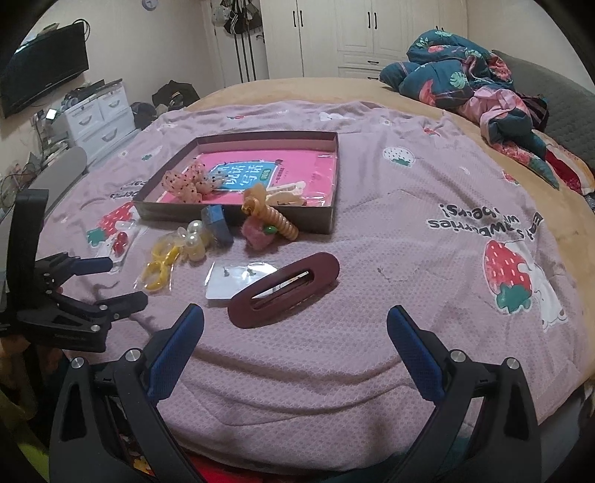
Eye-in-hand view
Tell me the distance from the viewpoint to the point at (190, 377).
155 millimetres
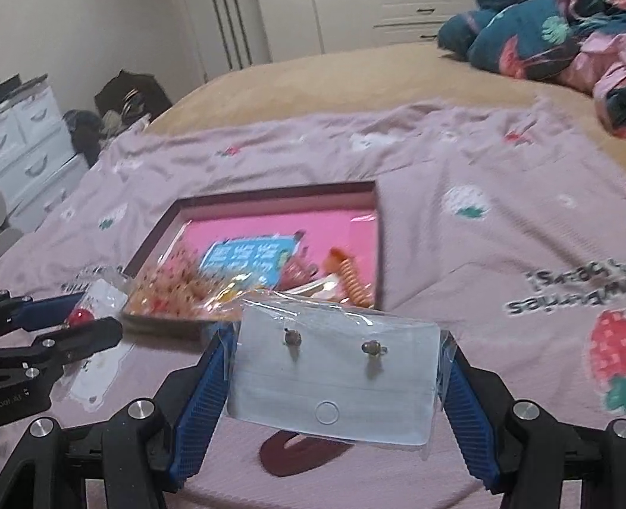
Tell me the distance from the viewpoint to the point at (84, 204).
662 millimetres
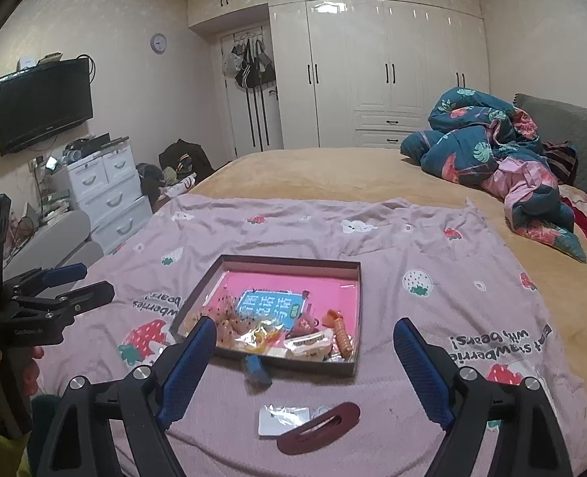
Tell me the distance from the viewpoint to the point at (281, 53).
2174 millimetres
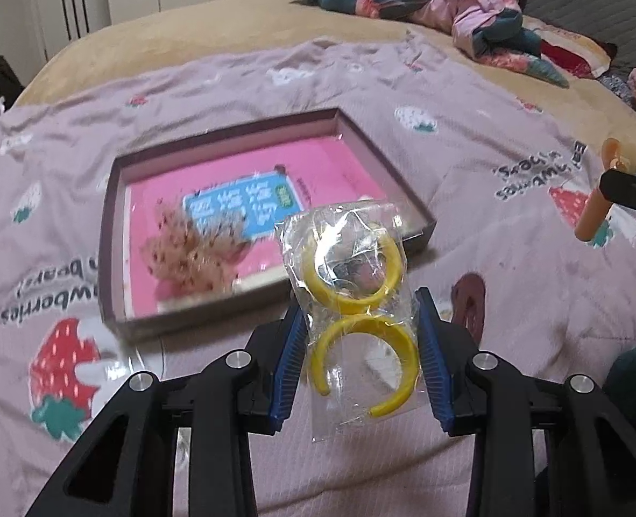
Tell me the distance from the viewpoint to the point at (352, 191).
360 millimetres
